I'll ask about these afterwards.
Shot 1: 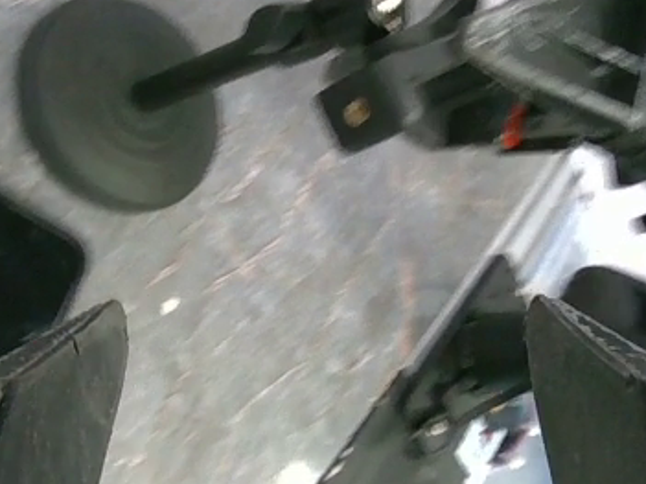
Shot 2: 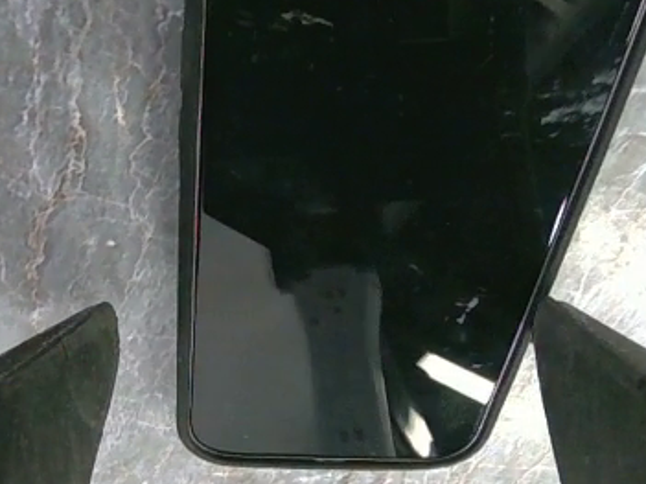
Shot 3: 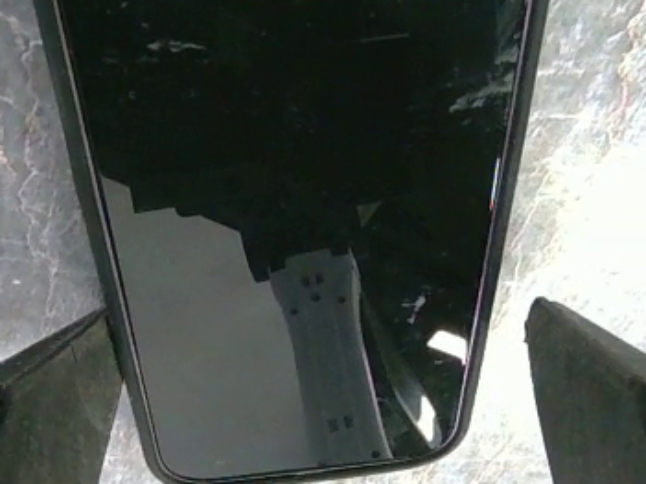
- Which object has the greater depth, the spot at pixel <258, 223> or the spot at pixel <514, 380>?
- The spot at pixel <514, 380>
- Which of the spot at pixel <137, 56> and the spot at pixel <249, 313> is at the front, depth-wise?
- The spot at pixel <137, 56>
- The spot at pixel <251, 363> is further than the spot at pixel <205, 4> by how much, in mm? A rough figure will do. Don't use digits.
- Forty-five millimetres
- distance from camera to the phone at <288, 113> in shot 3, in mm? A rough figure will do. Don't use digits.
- One hundred sixteen millimetres
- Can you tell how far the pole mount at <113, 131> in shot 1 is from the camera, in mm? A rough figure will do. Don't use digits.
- Three hundred forty-nine millimetres
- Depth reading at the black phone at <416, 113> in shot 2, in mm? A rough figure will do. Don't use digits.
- One hundred twenty-three millimetres
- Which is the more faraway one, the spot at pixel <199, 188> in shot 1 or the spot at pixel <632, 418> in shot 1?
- The spot at pixel <199, 188> in shot 1
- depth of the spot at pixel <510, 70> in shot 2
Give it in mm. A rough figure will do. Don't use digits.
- One hundred twenty millimetres
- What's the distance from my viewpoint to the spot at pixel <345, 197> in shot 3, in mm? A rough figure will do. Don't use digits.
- One hundred twenty-seven millimetres
